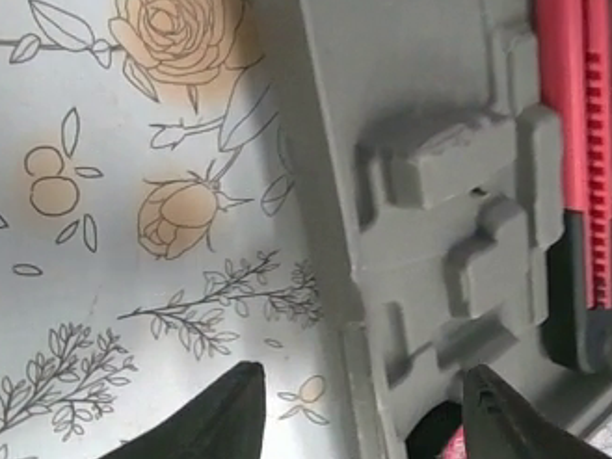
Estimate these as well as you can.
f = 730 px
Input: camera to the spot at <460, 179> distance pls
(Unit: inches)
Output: Around 7.1 in.
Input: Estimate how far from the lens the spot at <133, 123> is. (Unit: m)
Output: It's roughly 0.146 m from the lens.
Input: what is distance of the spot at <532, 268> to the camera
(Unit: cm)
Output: I'd say 22.4 cm.
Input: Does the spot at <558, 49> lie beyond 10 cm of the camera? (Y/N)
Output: Y
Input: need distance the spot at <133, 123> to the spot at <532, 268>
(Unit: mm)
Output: My estimate is 135 mm.
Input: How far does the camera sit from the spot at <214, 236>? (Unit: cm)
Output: Depth: 16.3 cm.
